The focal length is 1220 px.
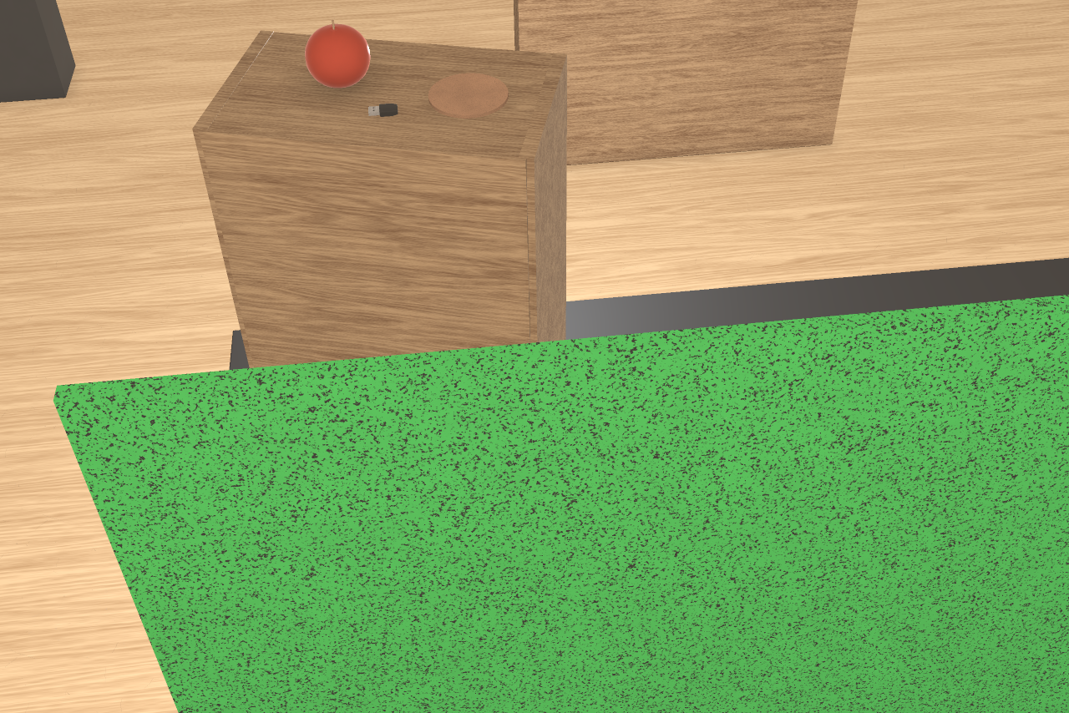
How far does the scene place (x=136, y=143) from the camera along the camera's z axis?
141.12 inches

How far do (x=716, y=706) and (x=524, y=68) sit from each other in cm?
85.5

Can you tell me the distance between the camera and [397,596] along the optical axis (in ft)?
4.474

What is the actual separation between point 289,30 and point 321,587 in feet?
10.162

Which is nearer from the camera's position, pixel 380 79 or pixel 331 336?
pixel 380 79

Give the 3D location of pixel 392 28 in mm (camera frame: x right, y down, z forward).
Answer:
(-474, -1090, 4067)

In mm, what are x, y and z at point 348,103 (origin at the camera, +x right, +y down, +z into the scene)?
(-204, -279, 1345)

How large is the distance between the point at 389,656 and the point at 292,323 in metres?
0.414

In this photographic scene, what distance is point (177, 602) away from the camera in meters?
1.325

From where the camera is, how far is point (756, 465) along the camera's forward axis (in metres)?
1.282

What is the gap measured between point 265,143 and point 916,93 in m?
2.880

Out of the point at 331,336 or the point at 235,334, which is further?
the point at 235,334

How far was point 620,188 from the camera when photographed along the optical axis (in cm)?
338.5

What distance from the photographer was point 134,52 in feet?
13.047

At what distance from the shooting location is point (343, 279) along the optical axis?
1.415 m

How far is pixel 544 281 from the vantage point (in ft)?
4.729

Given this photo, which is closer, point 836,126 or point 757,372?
point 757,372
